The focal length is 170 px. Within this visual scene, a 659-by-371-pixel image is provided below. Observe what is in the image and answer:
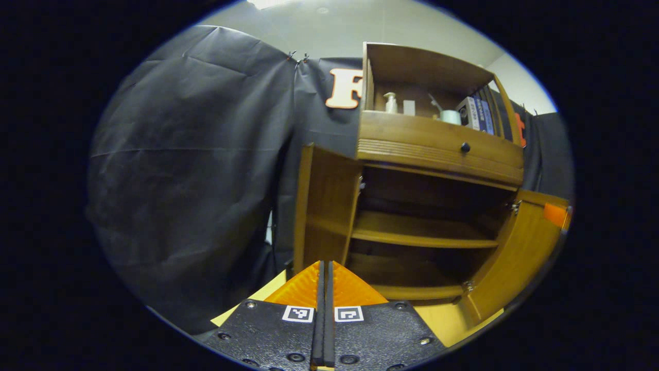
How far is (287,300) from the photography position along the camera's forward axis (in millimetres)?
68
